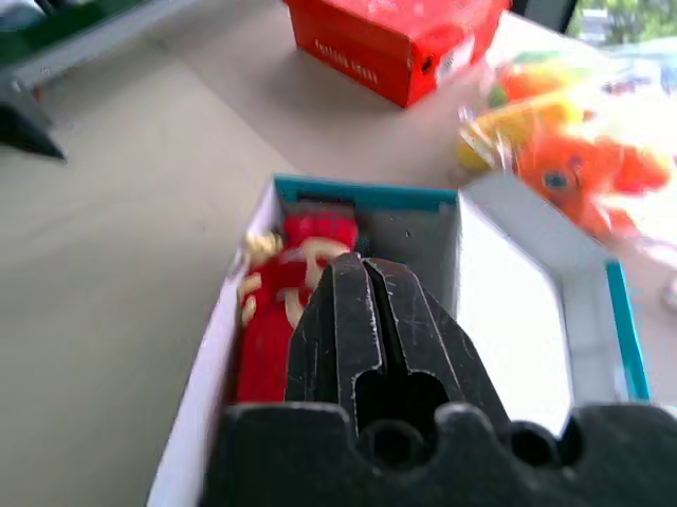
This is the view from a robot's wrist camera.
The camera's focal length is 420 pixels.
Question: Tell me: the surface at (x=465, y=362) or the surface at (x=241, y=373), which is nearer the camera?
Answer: the surface at (x=465, y=362)

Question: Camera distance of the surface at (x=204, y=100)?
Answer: 44.3 centimeters

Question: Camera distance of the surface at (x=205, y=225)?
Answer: 35.2 centimeters

